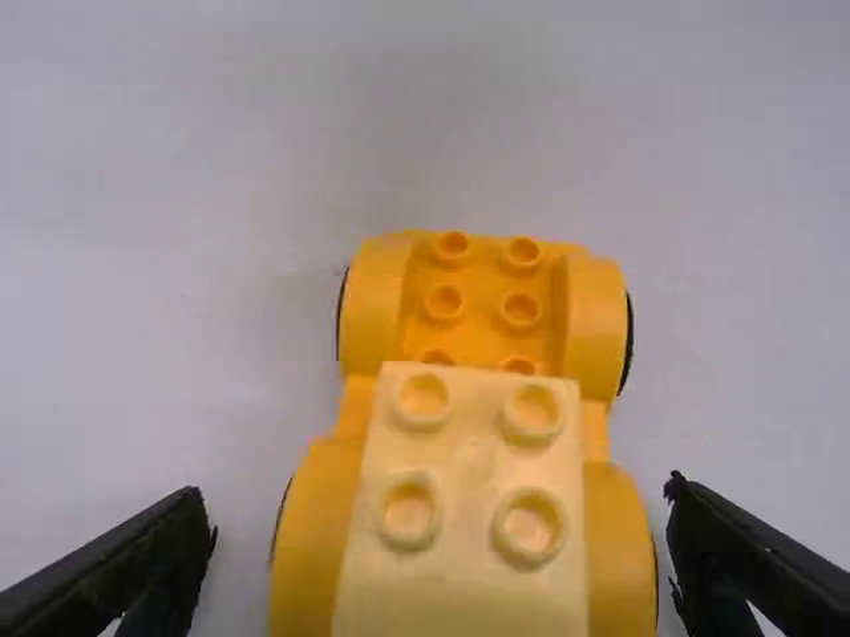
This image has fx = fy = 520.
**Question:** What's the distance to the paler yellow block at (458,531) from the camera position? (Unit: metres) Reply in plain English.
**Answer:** Around 0.07 m.

